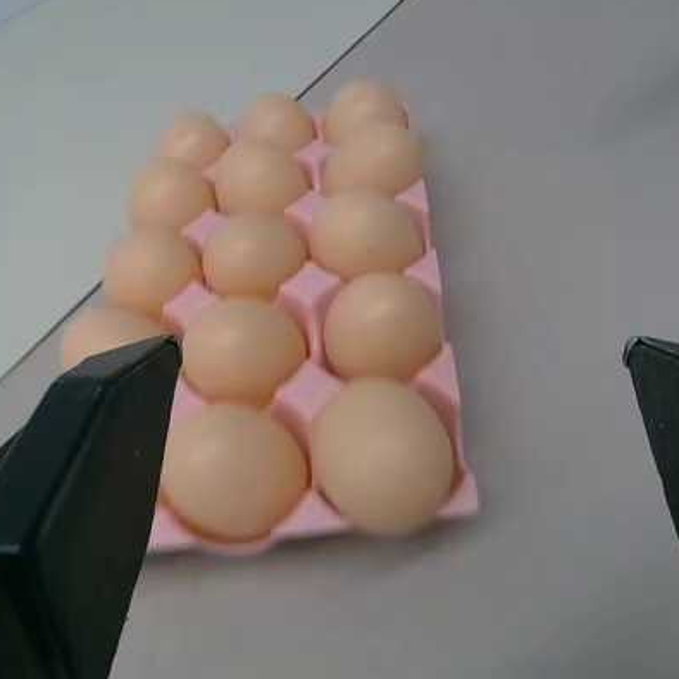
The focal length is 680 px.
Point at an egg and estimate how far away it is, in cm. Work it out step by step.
Position in the image: (379, 495)
Opposite edges: (329, 403), (436, 510)
Size in pixels = √((436 − 329)² + (510 − 403)²) = 151 px
Real size ≈ 4.4 cm
Depth = focal length × real size / size in pixels = 680 × 4.4 / 151 = 19.8 cm
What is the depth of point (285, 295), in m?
0.247
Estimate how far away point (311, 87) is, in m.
0.419
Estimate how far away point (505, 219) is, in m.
0.293
